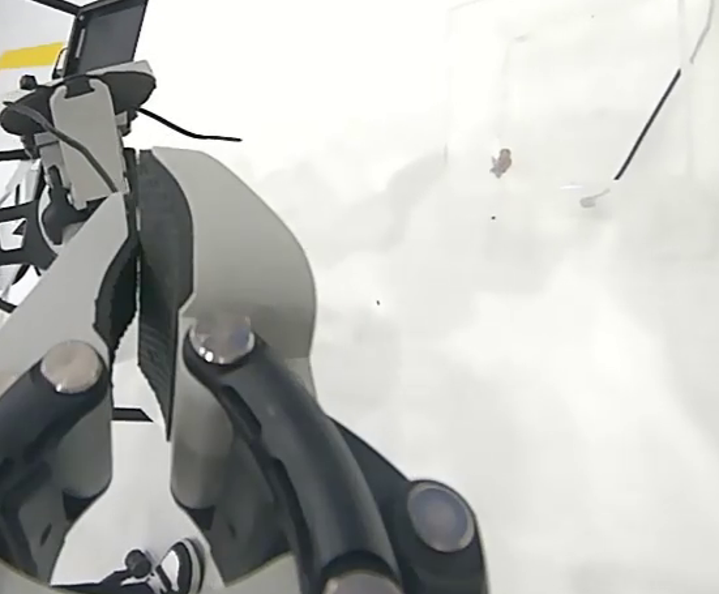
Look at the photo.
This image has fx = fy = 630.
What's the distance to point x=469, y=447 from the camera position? 33.1 cm
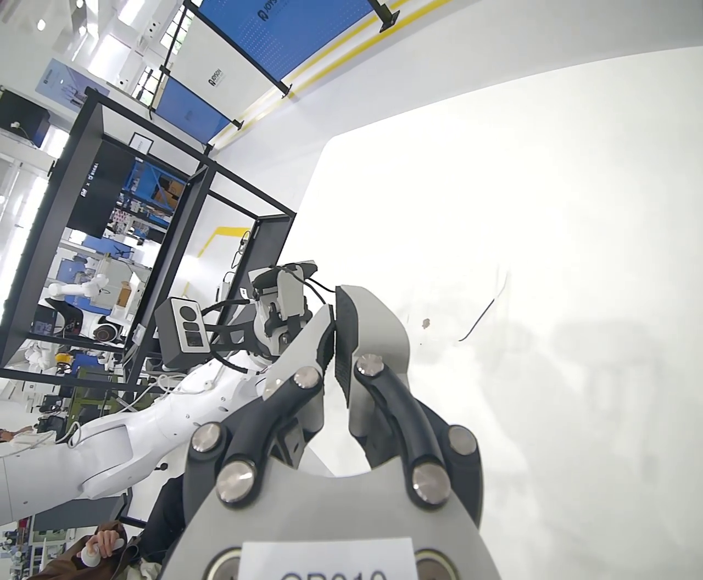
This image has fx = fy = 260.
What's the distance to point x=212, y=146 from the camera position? 397.8 cm
